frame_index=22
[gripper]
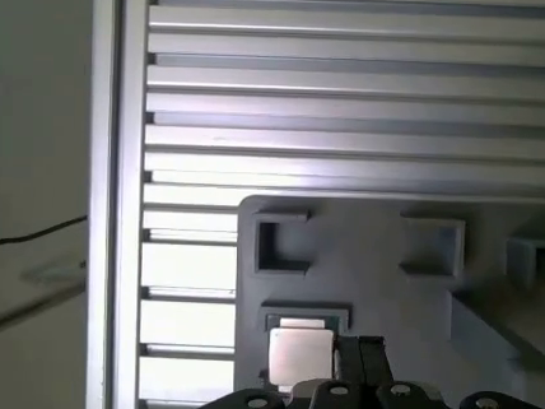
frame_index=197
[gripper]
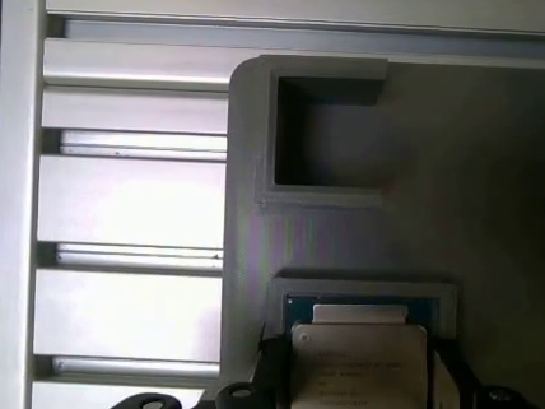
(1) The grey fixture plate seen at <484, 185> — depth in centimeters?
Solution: The camera is 16.0 cm from the grey fixture plate seen at <484, 185>.
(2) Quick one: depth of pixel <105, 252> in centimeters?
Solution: 18.2 cm or so.
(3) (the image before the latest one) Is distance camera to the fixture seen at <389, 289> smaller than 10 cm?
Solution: nope
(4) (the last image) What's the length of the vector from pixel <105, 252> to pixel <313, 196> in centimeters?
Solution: Close to 8.9 cm.
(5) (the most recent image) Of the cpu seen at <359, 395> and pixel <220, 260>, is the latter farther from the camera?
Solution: yep
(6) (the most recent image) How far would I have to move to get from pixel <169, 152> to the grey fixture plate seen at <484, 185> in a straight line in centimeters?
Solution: approx 10.7 cm
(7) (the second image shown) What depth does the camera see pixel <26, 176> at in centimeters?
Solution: The depth is 18.2 cm.
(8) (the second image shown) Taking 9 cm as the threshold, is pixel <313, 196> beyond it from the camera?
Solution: yep
